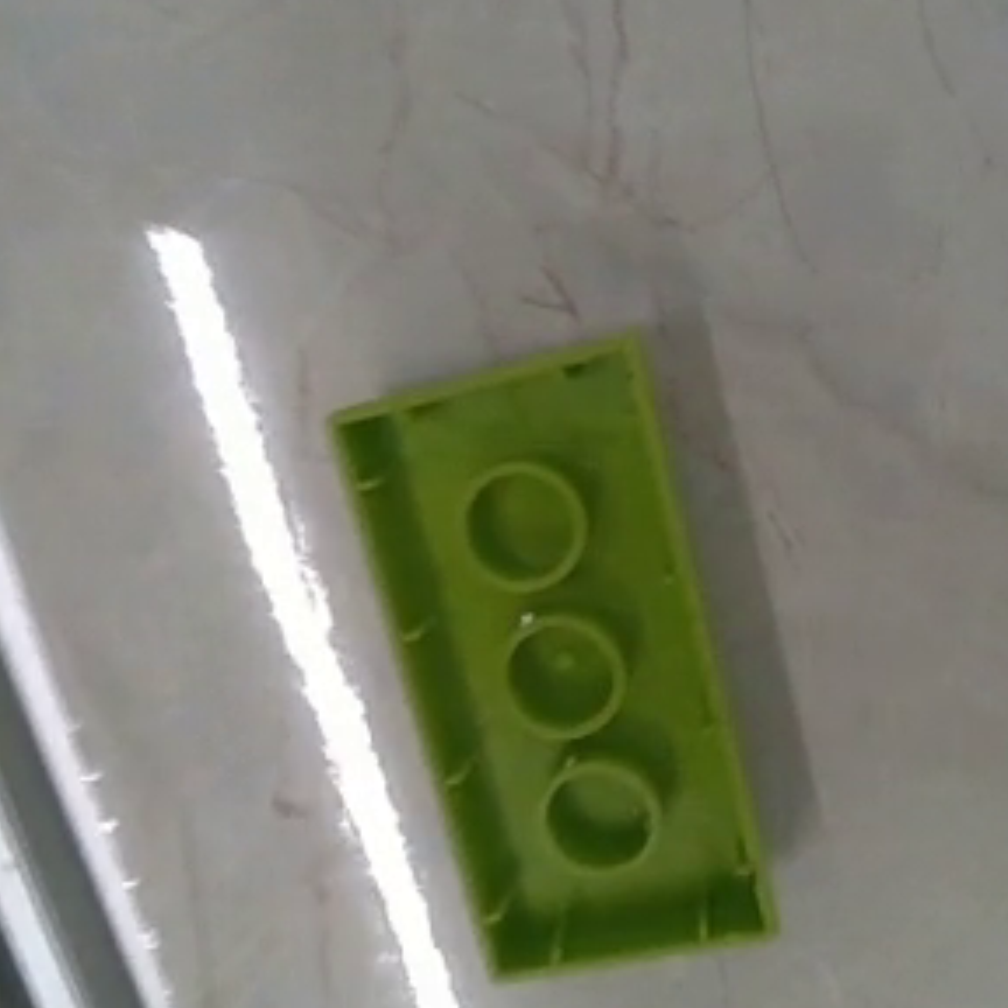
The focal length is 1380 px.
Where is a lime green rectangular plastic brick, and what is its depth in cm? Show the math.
Location: (509, 488)
Endpoints: (484, 377), (624, 956)
Size in pixels = sqrt((624 - 484)**2 + (956 - 377)**2) = 596 px
Real size ~ 6.3 cm
Distance = focal length * real size / size in pixels = 1380 * 6.3 / 596 = 14.6 cm
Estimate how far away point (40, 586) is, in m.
0.161
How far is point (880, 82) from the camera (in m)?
0.132
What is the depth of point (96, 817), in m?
0.168
